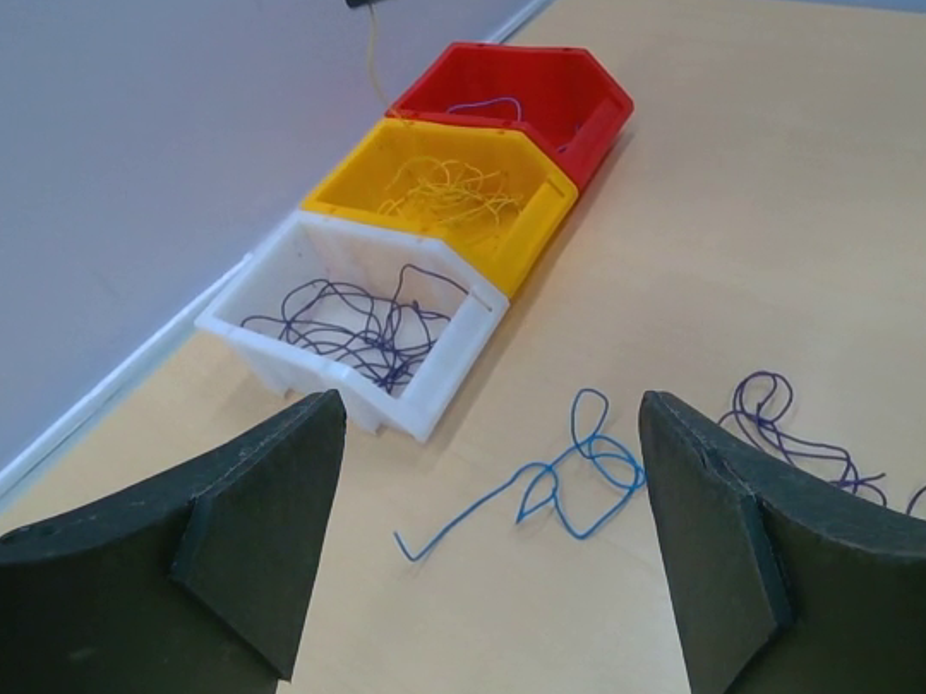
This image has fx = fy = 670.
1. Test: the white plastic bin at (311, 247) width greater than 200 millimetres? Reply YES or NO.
NO
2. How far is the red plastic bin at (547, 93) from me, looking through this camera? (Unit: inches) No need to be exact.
24 inches
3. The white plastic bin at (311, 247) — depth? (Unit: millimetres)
527 millimetres
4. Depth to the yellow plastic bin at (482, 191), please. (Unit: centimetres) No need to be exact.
58 centimetres
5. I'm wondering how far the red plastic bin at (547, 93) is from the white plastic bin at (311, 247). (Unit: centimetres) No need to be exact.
26 centimetres
